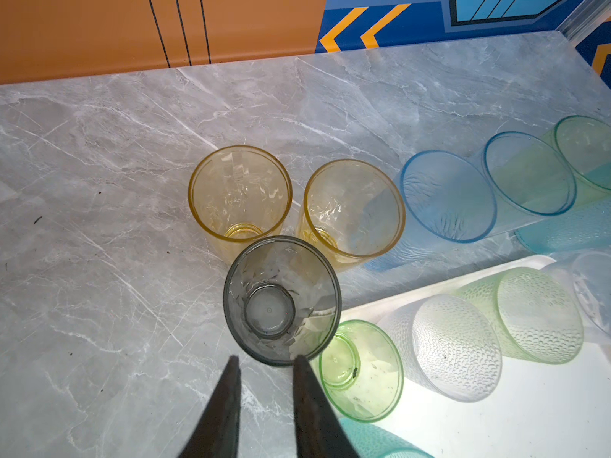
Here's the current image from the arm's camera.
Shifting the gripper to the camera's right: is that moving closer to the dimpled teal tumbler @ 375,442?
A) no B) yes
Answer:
B) yes
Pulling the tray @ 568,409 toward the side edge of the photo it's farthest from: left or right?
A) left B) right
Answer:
A) left
